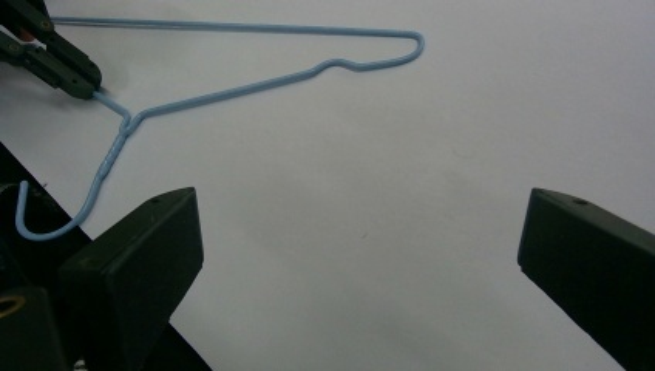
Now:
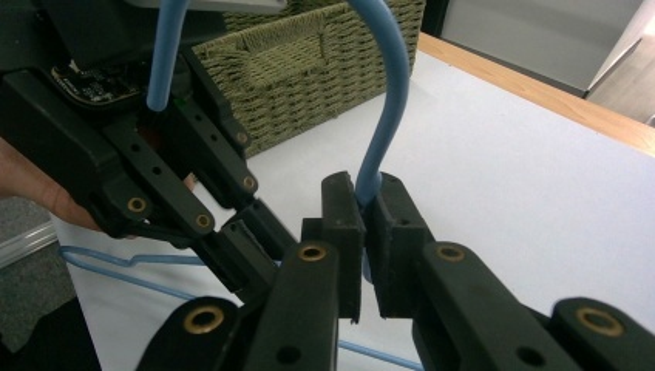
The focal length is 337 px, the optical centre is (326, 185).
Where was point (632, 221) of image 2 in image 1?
out of view
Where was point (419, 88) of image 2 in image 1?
out of view
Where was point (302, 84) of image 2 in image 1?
out of view
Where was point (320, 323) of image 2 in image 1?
on the gripper
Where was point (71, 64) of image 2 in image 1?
out of view
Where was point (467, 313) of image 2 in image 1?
on the gripper
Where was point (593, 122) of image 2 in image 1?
out of view
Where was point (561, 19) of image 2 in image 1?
out of view
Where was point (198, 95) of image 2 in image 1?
out of view
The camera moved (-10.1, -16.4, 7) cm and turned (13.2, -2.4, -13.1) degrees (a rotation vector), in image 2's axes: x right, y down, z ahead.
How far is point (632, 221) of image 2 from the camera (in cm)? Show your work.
Match in image 1: out of view, so can't triangulate
Estimated depth ~ 29.3 cm
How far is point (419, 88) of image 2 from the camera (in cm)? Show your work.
Match in image 1: out of view, so can't triangulate
Estimated depth ~ 42.9 cm
